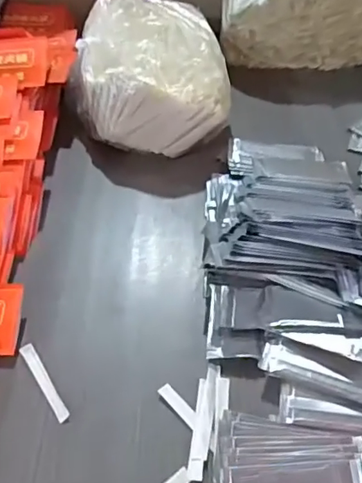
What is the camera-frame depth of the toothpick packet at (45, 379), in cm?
50.0
